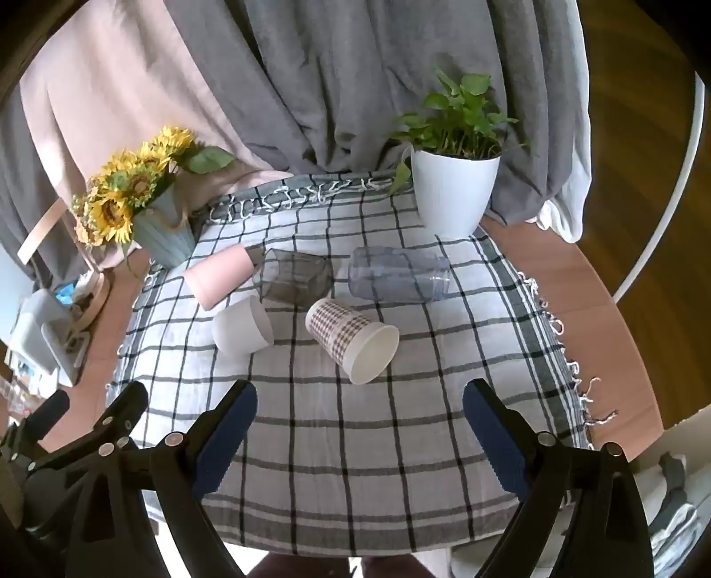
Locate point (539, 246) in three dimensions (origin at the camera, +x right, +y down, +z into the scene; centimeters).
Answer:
(32.7, -10.7, 41.3)

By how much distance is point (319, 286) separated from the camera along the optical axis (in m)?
0.365

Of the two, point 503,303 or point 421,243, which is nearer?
point 503,303

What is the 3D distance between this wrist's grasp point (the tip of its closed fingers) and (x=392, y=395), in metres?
0.177

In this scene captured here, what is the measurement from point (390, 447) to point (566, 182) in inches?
20.67

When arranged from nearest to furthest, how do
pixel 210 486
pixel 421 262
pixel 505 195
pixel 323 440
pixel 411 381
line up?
pixel 210 486, pixel 323 440, pixel 411 381, pixel 421 262, pixel 505 195

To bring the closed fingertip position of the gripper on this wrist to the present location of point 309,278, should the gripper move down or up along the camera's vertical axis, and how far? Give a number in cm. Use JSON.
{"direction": "up", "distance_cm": 7.3}

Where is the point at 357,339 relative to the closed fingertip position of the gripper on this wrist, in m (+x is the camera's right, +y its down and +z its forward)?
(-0.004, -0.004, 0.134)

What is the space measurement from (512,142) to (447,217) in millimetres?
192

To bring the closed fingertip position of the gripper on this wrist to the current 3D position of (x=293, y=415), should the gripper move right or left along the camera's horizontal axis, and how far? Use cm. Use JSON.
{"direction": "left", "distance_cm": 7.6}

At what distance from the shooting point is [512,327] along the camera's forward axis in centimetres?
32.0

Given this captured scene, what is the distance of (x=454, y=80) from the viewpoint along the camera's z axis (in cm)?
31.3

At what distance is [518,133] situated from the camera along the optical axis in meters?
0.328

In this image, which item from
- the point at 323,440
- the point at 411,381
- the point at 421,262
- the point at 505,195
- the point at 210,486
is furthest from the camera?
the point at 505,195

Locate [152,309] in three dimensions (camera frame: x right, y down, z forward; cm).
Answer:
(-39.8, 0.7, 41.6)

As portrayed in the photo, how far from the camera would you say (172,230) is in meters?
0.421

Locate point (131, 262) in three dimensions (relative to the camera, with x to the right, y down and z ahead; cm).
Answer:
(-62.3, -11.9, 54.7)

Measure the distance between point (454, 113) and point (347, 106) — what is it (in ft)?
0.613

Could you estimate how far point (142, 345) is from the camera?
14.30 inches

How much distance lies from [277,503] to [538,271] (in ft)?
1.601

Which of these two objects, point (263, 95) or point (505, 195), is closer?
point (263, 95)

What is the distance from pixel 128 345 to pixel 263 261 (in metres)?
0.312

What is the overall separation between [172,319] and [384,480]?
411 millimetres

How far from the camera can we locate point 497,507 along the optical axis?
19.5 centimetres

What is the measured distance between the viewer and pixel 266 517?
21.4 cm

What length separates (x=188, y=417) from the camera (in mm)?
289
